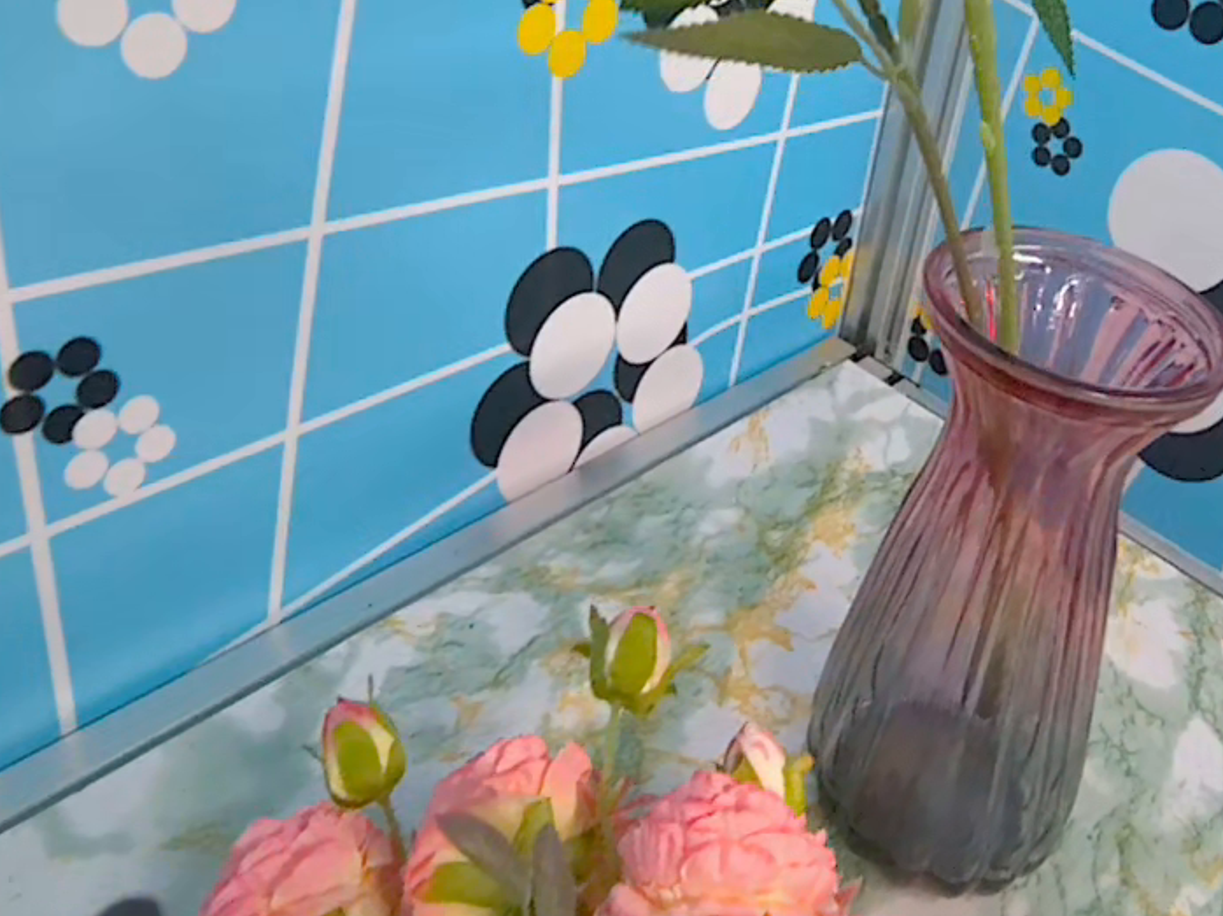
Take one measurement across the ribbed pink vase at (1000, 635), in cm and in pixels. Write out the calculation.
True size ≈ 22.7 cm
Edges: (937, 885), (1099, 245)
Size in pixels = √((1099 - 937)² + (885 - 245)²) = 660 px
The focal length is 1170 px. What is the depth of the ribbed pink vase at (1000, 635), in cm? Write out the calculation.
Distance = focal length · true size / size in pixels = 1170 · 22.7 / 660 = 40.2 cm
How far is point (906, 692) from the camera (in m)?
0.41
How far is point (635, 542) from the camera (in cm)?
57.7
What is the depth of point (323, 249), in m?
0.48
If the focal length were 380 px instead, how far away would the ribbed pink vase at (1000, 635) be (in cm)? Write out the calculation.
Distance = focal length · true size / size in pixels = 380 · 22.7 / 660 = 13.1 cm
